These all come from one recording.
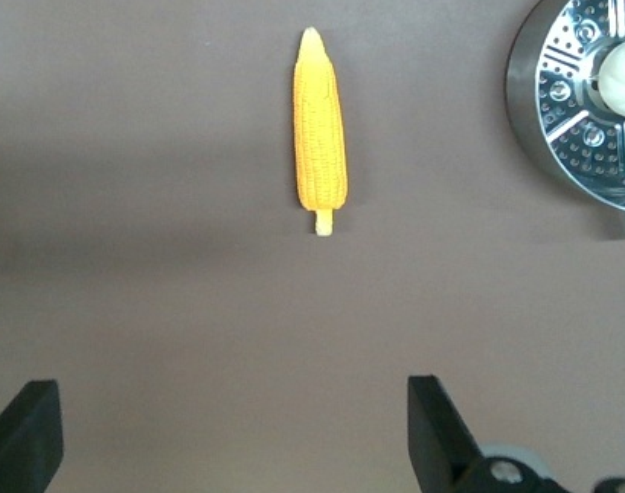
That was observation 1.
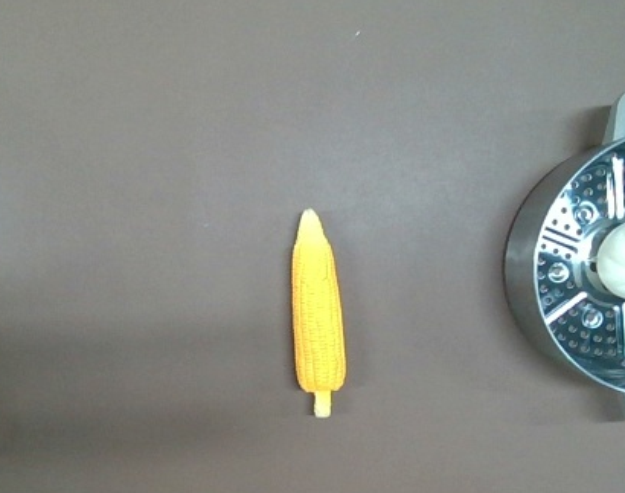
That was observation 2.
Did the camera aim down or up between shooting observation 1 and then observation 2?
up

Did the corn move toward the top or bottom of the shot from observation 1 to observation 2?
bottom

